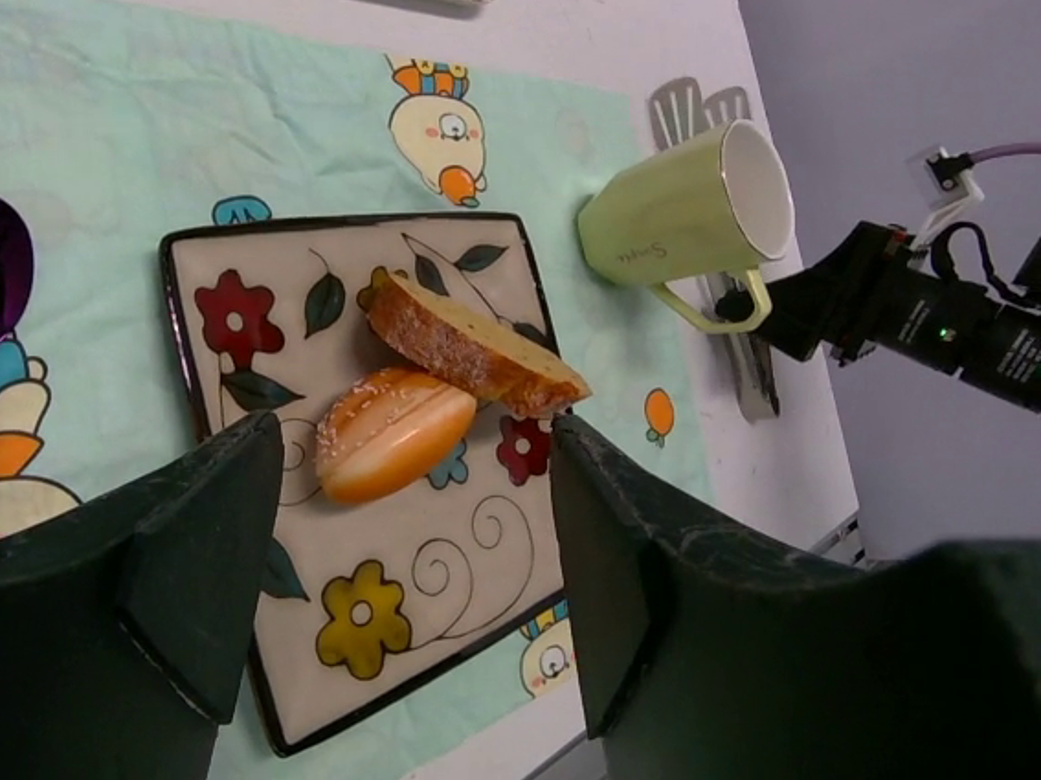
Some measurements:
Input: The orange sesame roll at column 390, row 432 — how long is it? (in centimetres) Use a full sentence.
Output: Taking its longest dimension, the orange sesame roll at column 390, row 432 measures about 7 cm.
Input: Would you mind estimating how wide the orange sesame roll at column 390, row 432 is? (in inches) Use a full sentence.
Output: For the orange sesame roll at column 390, row 432, the width is 2 in.
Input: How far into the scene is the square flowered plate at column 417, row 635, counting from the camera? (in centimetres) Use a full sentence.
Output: From where the picture was taken, the square flowered plate at column 417, row 635 is about 33 cm away.
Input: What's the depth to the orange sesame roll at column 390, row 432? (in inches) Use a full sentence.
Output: From the lens, the orange sesame roll at column 390, row 432 is about 11 in away.
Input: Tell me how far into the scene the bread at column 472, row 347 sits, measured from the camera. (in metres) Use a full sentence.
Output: The bread at column 472, row 347 lies at roughly 0.30 m from the camera.
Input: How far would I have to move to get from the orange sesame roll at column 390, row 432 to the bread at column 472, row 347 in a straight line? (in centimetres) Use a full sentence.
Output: Measured in 3D, the distance from the orange sesame roll at column 390, row 432 to the bread at column 472, row 347 is 5 cm.
